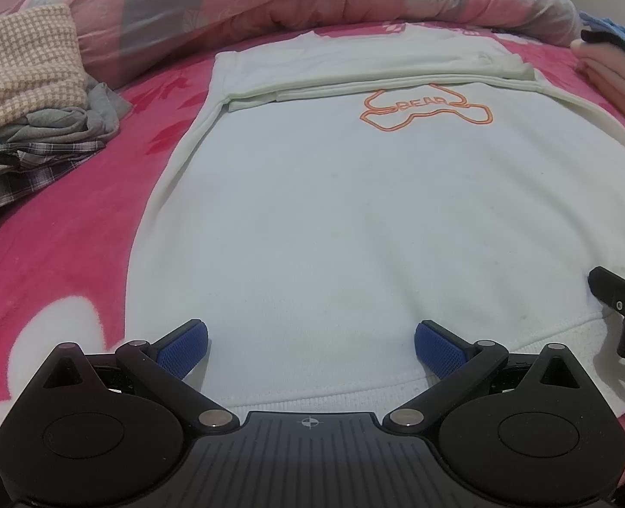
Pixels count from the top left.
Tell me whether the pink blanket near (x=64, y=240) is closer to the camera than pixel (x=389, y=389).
No.

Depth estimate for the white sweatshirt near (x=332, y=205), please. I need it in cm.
From where the picture was taken, the white sweatshirt near (x=332, y=205) is about 19.7 cm away.

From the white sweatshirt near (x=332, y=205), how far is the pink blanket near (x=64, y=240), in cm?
The 3D distance between the white sweatshirt near (x=332, y=205) and the pink blanket near (x=64, y=240) comes to 21.8 cm.

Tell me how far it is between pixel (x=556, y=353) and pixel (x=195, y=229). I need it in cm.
The distance separating pixel (x=556, y=353) and pixel (x=195, y=229) is roughly 19.8 cm.

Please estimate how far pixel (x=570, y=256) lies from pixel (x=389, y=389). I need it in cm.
From pixel (x=570, y=256) to pixel (x=389, y=389) it is 14.0 cm.

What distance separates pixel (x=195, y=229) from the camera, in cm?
The camera sees pixel (x=195, y=229) at a depth of 19.6 cm.

